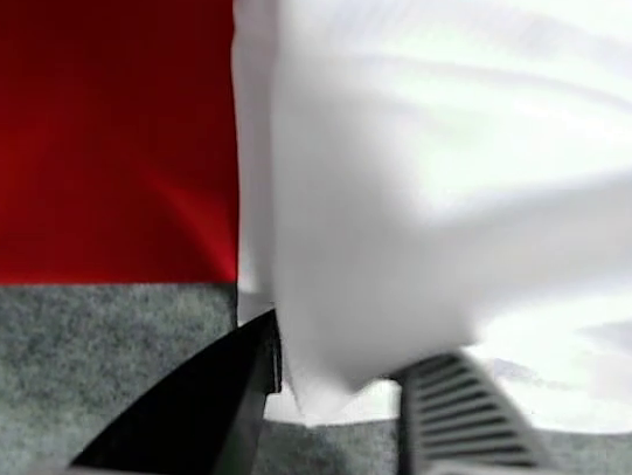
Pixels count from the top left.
camera range to the point at column 507, row 88 - 12.1 cm
depth to the point at column 604, row 407 - 14.7 cm
which nearer the point at column 55, row 352 vs the point at column 155, row 43 - the point at column 155, row 43
est. distance the point at column 55, row 352 to the point at column 507, row 88 - 12.6 cm
